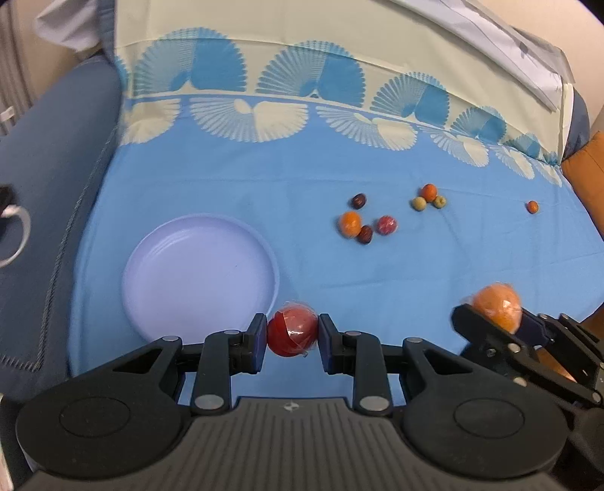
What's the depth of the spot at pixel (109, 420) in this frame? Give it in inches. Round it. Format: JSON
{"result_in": 2}
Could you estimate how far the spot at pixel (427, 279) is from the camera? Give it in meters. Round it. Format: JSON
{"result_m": 0.42}
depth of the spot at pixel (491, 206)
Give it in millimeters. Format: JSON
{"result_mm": 558}
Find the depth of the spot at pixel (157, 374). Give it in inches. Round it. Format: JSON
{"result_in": 3}
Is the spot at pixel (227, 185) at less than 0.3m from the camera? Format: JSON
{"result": false}
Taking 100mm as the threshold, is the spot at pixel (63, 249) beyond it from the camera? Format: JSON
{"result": true}
